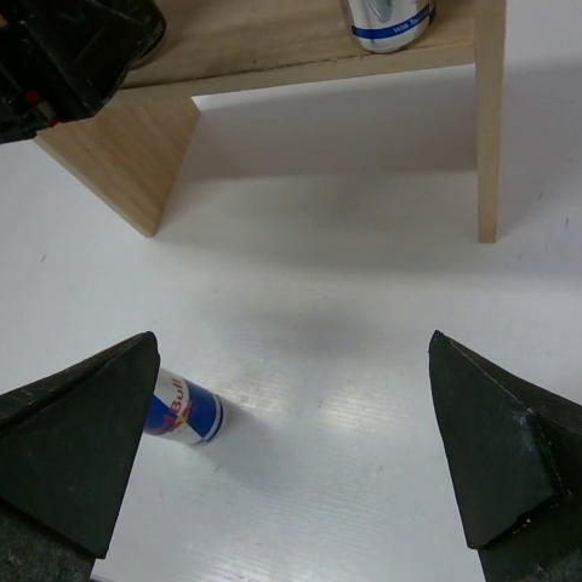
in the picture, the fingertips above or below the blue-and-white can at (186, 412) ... above
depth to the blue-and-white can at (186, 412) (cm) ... 38.9
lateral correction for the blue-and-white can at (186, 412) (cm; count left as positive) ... 9.5
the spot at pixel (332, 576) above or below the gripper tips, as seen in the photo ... below
